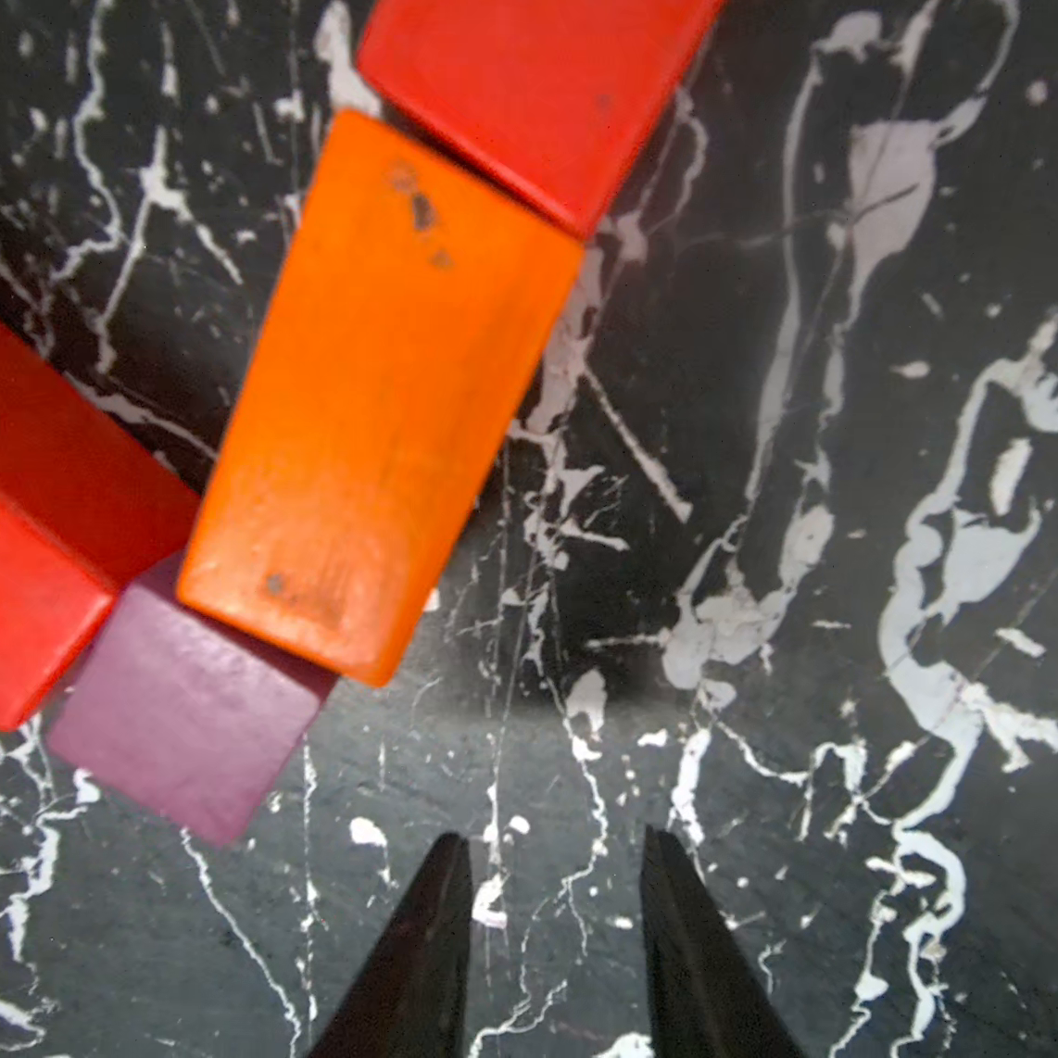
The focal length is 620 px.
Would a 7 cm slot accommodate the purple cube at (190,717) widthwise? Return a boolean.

true

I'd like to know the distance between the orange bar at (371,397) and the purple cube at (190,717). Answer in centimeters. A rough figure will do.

Looks like 5 cm.

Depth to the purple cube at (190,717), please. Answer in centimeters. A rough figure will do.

Its depth is about 8 cm.

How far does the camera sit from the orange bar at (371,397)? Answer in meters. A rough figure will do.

0.07 m.

